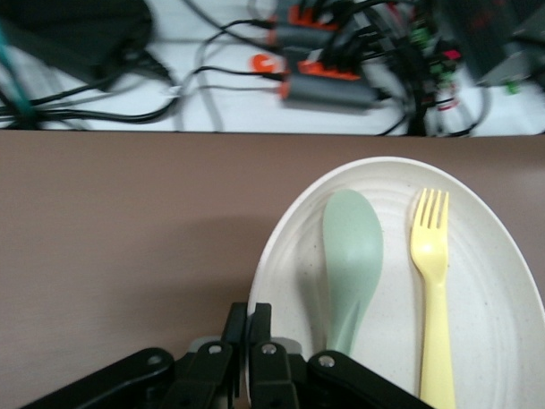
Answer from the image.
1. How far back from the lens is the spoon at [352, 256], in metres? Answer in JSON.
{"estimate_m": 0.172}
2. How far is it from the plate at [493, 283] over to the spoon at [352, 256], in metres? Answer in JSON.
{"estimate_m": 0.093}
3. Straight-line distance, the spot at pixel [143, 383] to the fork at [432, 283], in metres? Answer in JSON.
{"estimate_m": 0.153}
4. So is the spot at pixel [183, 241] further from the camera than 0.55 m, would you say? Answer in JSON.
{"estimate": false}
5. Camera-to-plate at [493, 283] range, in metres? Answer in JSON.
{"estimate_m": 0.197}
